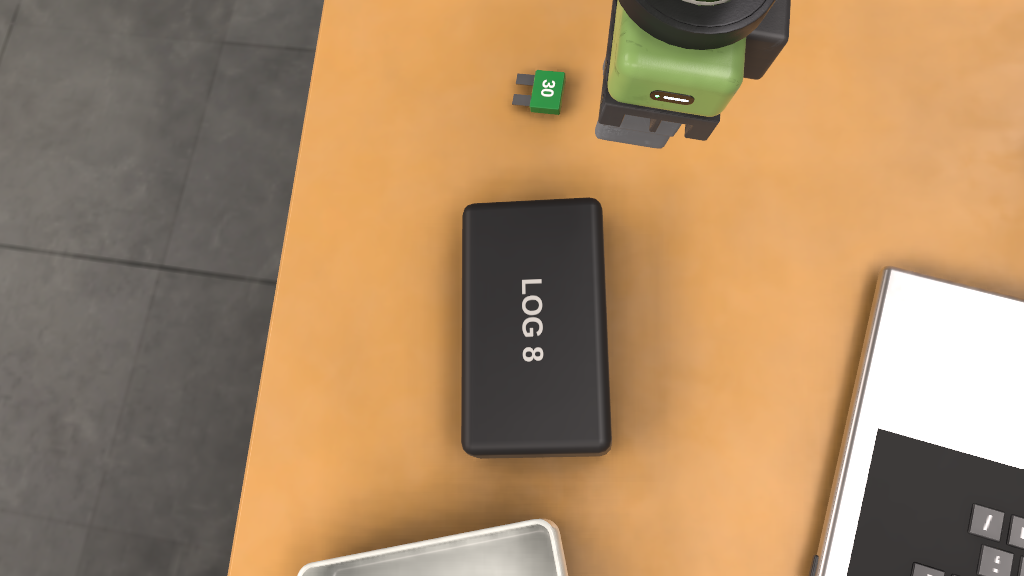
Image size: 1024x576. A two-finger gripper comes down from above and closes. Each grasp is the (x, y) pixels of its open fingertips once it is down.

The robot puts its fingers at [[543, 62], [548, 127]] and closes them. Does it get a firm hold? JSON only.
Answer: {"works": true}

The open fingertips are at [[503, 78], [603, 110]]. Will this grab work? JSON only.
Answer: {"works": false, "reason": "slips"}

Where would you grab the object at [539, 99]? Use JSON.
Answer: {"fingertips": [[536, 130], [553, 58]]}

